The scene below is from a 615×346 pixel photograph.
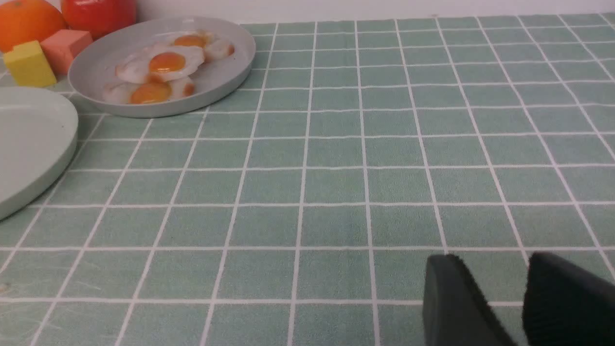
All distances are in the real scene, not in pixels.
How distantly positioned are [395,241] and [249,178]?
12.7 centimetres

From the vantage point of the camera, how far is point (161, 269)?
11.40 inches

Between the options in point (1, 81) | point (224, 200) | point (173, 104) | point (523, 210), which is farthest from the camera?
point (1, 81)

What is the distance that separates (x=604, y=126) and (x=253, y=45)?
33.9cm

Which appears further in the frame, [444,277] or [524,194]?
[524,194]

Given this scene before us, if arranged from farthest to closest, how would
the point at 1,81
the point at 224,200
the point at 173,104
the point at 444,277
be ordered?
the point at 1,81, the point at 173,104, the point at 224,200, the point at 444,277

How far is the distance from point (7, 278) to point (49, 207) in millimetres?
65

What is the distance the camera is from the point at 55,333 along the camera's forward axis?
260mm

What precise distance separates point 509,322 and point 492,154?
0.483ft

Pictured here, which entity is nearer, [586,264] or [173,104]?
[586,264]

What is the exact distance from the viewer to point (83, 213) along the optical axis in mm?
334

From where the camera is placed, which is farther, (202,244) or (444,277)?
(202,244)

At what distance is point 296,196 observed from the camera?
1.081 ft

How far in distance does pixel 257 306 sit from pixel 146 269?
82mm

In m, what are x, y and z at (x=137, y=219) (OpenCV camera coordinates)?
(-0.124, 0.034, 0.325)

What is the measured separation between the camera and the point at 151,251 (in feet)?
0.99

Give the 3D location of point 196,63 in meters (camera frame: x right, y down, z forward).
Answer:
(-0.114, -0.113, 0.460)

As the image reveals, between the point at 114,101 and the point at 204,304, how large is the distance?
256 mm

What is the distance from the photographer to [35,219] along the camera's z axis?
13.11 inches

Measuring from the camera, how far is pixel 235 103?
434mm

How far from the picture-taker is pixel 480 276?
264 mm

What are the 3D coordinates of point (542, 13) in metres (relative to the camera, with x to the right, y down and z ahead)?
(0.279, -0.189, 0.524)

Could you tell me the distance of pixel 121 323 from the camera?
0.26m
